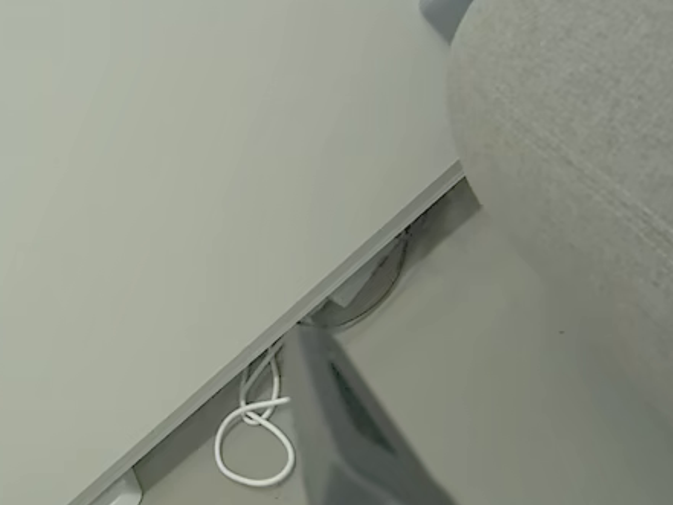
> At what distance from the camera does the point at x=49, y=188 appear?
72.1 cm
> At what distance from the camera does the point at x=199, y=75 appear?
71.6 cm
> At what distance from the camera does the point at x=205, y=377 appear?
89.0 cm
